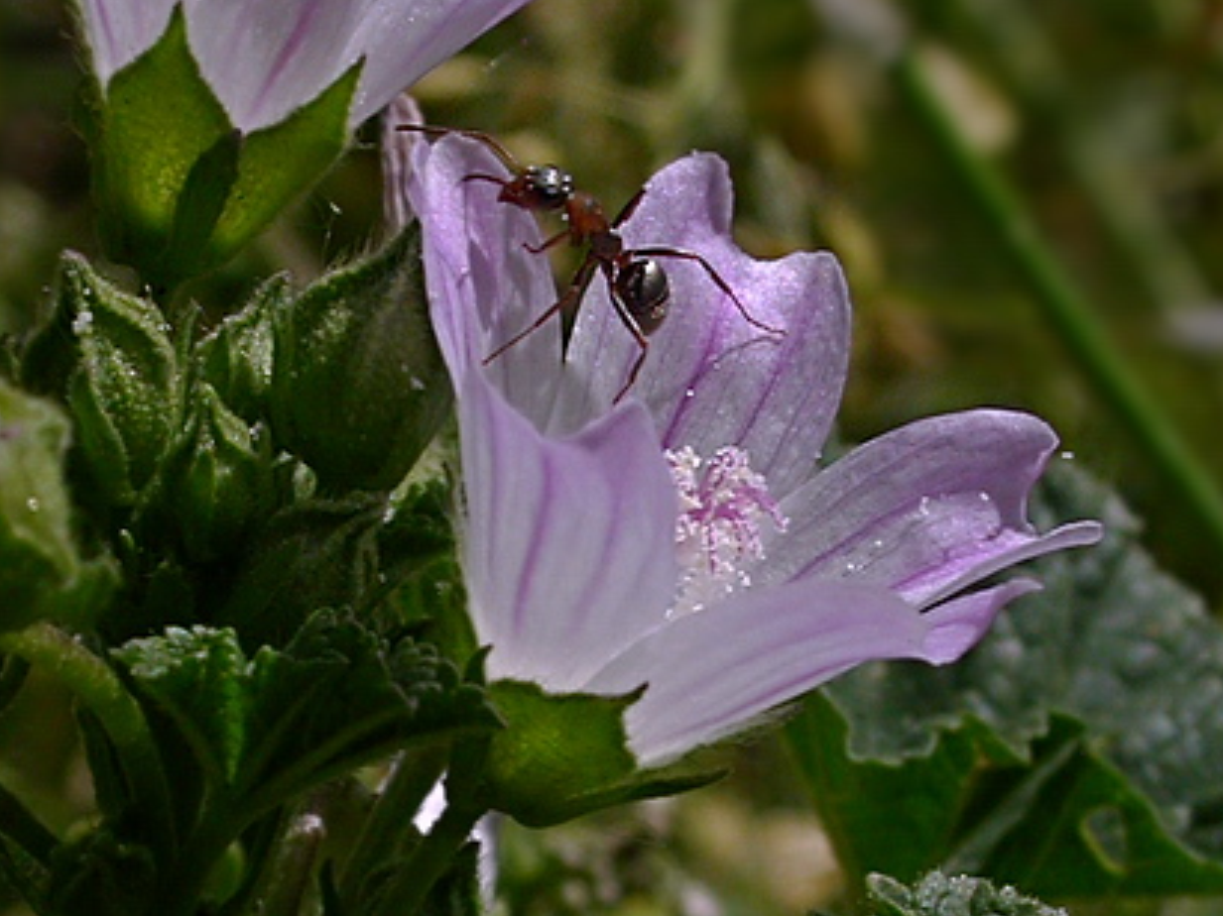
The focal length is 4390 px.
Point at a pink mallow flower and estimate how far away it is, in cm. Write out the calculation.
Location: (697, 471)
Edge pixels: (406, 191), (959, 655)
Apparent size = sqrt((959 - 406)**2 + (655 - 191)**2) = 722 px
True size ~ 2.2 cm
Depth = focal length * true size / apparent size = 4390 * 2.2 / 722 = 13.4 cm
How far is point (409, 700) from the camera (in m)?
0.119
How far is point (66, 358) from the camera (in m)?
0.125
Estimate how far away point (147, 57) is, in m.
0.131
